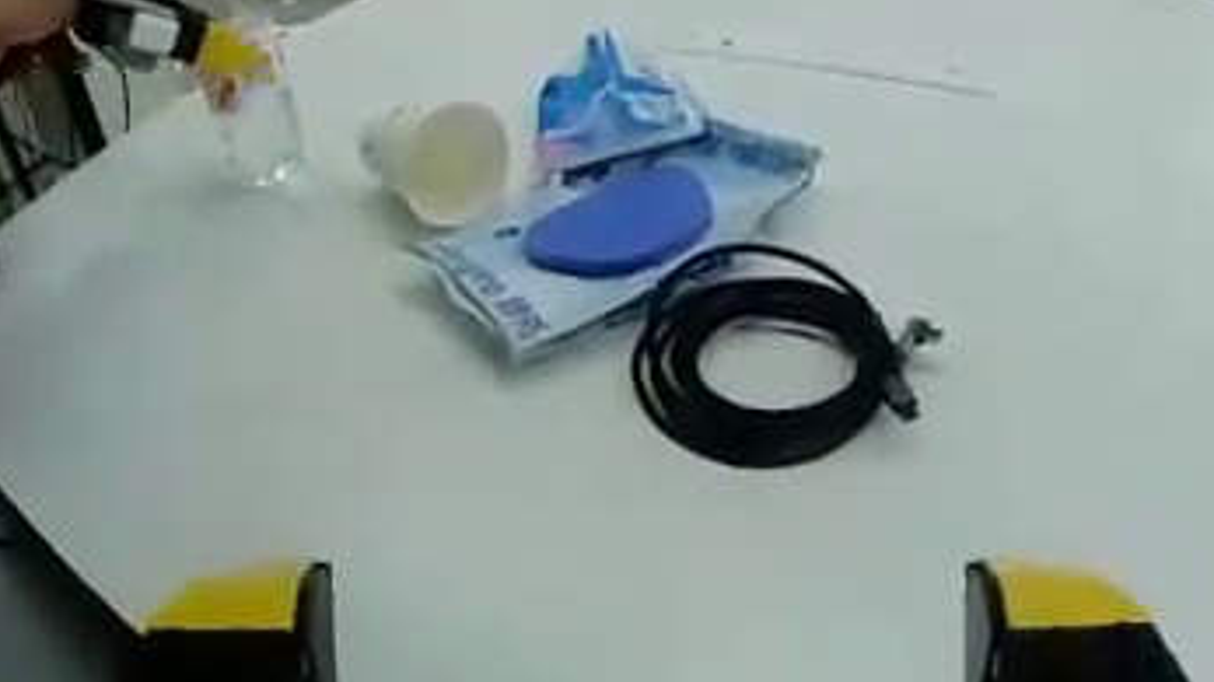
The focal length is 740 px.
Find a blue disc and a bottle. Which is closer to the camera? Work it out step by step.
Blue disc: pixel (645, 215), depth ≈ 39.1 cm
Bottle: pixel (257, 113), depth ≈ 43.7 cm
Compare the depths: 39.1 < 43.7
Closer: blue disc
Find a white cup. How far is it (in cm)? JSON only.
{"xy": [442, 155], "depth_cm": 39.5}
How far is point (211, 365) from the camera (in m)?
0.33
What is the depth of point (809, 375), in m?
0.31
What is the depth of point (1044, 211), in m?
0.40
